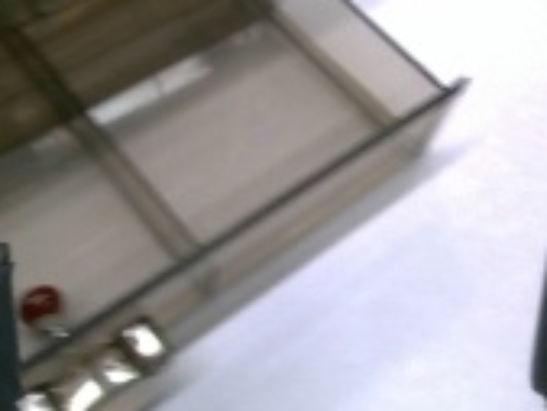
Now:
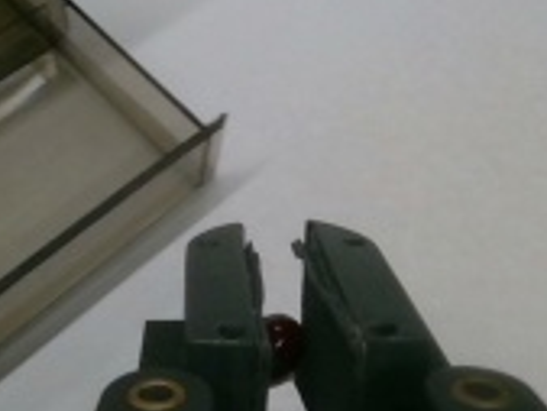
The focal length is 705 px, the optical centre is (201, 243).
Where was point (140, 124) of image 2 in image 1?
[353, 93]
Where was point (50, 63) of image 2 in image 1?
[259, 32]
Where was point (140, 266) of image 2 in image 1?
[353, 230]
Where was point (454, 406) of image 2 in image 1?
on the gripper
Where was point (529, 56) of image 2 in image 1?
out of view
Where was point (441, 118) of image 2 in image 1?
out of view
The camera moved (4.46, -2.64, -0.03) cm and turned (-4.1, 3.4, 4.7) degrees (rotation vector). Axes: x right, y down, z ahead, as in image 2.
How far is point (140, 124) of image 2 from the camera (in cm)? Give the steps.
In image 1: (353, 93)
Lens distortion: small
Without the rotation = (353, 93) rotated by (4.1, -3.4, -4.7) degrees = (297, 31)
Shift in x = 297 - 140 = 157 px
Pixels from centre = 297 - 201 = 96 px
Depth = (focal length * move right - pixels from centre * move ahead) / shift = (705 * 4.46 - 96 * (-0.03)) / 157 = (3144.3 - (-2.88)) / 157 = 3147.18 / 157 = 20.0 cm
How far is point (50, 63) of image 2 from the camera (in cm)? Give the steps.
In image 1: (259, 32)
Lens distortion: small
Without the rotation = (259, 32) rotated by (4.1, -3.4, -4.7) degrees = (198, -26)
Shift in x = 198 - 50 = 148 px
Pixels from centre = 198 - 201 = -3 px
Depth = (focal length * move right - pixels from centre * move ahead) / shift = (705 * 4.46 - (-3) * (-0.03)) / 148 = (3144.3 - 0.09) / 148 = 3144.21 / 148 = 21.2 cm
